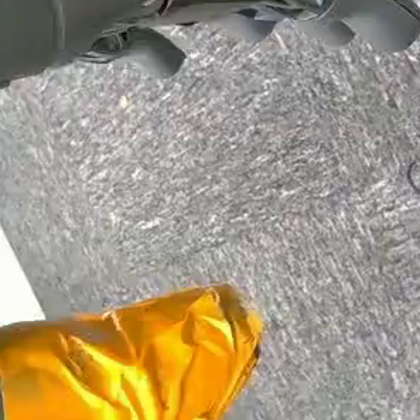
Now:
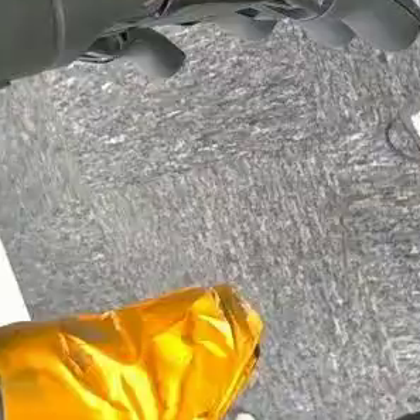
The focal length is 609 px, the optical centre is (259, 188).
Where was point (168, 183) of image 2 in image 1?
[207, 258]
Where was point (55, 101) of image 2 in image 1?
[91, 195]
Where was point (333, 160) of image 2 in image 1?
[362, 211]
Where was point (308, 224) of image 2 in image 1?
[349, 278]
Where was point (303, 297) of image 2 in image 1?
[356, 354]
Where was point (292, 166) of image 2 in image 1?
[323, 223]
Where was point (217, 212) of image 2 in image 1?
[258, 280]
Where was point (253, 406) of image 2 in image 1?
out of view
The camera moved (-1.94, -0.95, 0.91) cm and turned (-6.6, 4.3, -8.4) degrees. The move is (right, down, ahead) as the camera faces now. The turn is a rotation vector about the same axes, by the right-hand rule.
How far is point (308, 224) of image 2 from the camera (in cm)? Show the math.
In image 1: (349, 278)
Lens distortion: small
With the camera's turn undone = (349, 278) rotated by (6.6, -4.3, 8.4) degrees = (293, 216)
Parallax in x = 293 - 308 = -15 px
Pixels from centre = 293 - 259 = 34 px
Depth = (focal length · move right - pixels from centre · move ahead) / parallax = (609 · (-1.94) - 34 · 0.91) / (-15) = (-1181.46 - 30.94) / (-15) = -1212.4 / (-15) = 80.8 cm
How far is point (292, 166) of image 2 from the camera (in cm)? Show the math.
In image 1: (323, 223)
Lens distortion: small
With the camera's turn undone = (323, 223) rotated by (6.6, -4.3, 8.4) degrees = (277, 159)
Parallax in x = 277 - 292 = -15 px
Pixels from centre = 277 - 259 = 18 px
Depth = (focal length · move right - pixels from centre · move ahead) / parallax = (609 · (-1.94) - 18 · 0.91) / (-15) = (-1181.46 - 16.38) / (-15) = -1197.84 / (-15) = 79.9 cm
